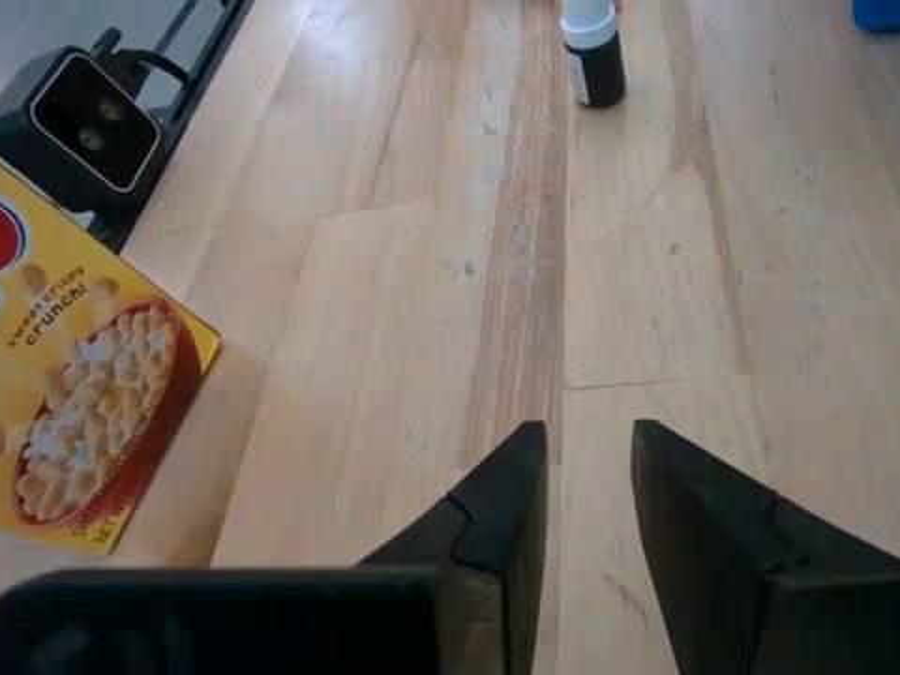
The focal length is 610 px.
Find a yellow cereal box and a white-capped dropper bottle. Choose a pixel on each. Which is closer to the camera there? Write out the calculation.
Yellow cereal box: pixel (68, 355), depth ≈ 15.2 cm
White-capped dropper bottle: pixel (585, 47), depth ≈ 19.9 cm
Depths: 15.2 < 19.9
Closer: yellow cereal box
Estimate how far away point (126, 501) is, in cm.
17.1
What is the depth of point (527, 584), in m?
0.073
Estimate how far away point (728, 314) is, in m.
0.160
